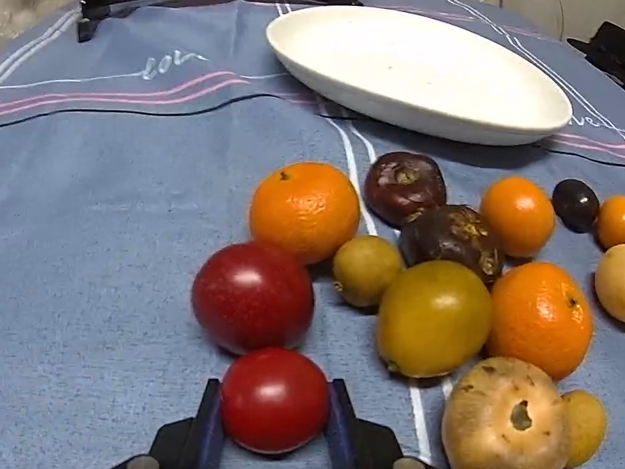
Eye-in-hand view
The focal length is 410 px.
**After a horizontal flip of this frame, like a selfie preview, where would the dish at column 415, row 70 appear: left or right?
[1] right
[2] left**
[2] left

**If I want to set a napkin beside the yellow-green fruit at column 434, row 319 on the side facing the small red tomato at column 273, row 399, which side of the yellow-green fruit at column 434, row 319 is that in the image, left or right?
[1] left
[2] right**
[1] left

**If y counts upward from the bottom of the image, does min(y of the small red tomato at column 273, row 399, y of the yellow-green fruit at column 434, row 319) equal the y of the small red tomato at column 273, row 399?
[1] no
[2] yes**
[2] yes

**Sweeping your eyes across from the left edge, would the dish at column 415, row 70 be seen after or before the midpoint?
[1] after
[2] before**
[1] after

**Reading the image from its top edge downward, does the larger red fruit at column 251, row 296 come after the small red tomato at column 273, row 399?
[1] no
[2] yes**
[1] no

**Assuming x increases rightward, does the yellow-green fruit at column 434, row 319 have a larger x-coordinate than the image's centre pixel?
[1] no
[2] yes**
[2] yes

